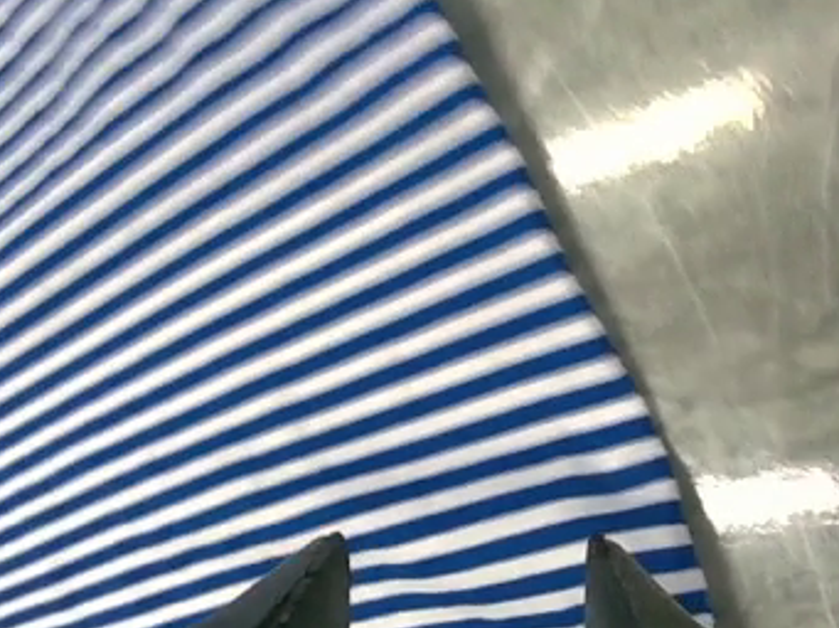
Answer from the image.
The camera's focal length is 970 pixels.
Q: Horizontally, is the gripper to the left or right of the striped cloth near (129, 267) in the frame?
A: right
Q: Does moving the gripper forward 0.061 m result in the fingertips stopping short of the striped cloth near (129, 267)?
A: Yes
